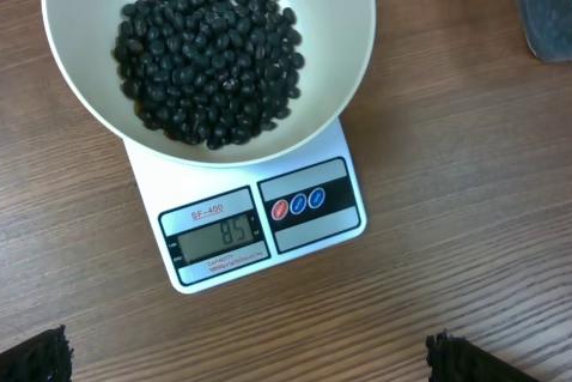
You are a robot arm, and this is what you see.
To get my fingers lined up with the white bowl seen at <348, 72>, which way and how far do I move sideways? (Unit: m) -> My estimate is 0.049 m right.
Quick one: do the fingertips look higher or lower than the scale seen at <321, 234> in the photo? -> The fingertips are lower in the photo.
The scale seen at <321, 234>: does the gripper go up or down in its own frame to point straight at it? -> It's down in the gripper's frame.
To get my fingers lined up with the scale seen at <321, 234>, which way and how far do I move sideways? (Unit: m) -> My estimate is 0.046 m right.
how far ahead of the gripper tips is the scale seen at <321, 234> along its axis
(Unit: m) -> Around 0.184 m forward.
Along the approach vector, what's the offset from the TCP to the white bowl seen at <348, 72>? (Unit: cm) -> Something like 15.7 cm.
